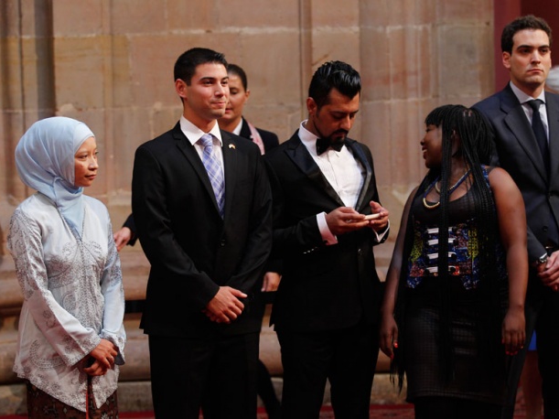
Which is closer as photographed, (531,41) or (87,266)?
(87,266)

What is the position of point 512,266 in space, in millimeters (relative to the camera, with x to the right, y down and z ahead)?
(979, 240, 7751)

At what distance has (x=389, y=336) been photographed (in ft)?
26.0

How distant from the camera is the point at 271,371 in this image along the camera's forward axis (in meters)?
11.4

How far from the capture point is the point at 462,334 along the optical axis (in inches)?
307

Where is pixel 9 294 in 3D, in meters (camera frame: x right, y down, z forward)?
(-1.64, 0.51, 11.20)

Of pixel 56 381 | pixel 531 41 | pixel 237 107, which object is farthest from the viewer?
pixel 237 107

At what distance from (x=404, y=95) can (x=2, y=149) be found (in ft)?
8.46

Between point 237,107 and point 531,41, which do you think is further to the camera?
point 237,107

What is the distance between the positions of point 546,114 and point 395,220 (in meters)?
3.10

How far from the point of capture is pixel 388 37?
11.8 m

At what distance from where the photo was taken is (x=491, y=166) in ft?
26.3

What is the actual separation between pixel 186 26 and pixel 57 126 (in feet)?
14.2

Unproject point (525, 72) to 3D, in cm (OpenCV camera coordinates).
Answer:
(116, -64, 869)

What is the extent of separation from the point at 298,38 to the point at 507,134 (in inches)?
137

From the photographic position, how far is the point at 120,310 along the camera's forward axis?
25.0ft

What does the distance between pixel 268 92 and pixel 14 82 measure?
1613 mm

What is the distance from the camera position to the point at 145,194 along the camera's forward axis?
764 centimetres

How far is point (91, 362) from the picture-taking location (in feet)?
24.2

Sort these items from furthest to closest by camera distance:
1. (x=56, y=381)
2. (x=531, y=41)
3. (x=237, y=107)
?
(x=237, y=107), (x=531, y=41), (x=56, y=381)

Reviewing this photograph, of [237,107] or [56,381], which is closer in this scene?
[56,381]

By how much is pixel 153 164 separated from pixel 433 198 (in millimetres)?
1239

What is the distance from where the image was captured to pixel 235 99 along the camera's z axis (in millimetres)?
10279
